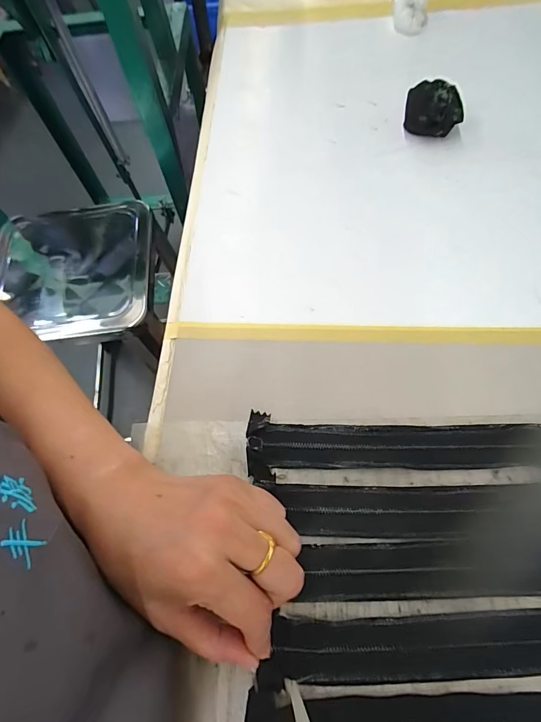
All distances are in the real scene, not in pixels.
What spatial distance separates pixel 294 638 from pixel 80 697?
122mm

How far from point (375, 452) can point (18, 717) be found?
21.8 centimetres

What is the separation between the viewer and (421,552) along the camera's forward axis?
0.245 m

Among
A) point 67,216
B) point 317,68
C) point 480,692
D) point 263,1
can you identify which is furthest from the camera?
point 67,216

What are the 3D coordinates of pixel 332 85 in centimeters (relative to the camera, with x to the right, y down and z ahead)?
(7.4, -32.8, 46.2)

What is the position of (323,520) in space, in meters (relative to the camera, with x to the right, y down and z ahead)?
(0.035, 0.104, 0.254)

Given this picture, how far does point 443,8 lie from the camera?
20.41 inches

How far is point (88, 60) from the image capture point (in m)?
0.944

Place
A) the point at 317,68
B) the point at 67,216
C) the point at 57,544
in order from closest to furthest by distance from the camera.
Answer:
the point at 57,544
the point at 317,68
the point at 67,216

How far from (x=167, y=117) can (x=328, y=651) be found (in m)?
0.728

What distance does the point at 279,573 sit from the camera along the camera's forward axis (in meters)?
0.196

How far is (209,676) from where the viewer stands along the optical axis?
0.221 meters

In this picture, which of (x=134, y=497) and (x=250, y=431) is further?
(x=250, y=431)

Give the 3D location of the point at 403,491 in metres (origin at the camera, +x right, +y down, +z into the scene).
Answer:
(0.089, 0.087, 0.259)

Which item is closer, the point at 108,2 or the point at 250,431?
the point at 250,431

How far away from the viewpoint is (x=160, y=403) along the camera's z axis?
298mm

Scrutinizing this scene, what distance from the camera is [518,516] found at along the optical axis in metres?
0.251

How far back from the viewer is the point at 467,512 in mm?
254

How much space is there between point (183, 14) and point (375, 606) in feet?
3.536

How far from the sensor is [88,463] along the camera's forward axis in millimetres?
229

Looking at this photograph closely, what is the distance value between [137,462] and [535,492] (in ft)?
0.851

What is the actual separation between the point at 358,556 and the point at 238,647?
0.087m

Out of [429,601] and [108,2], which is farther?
[108,2]
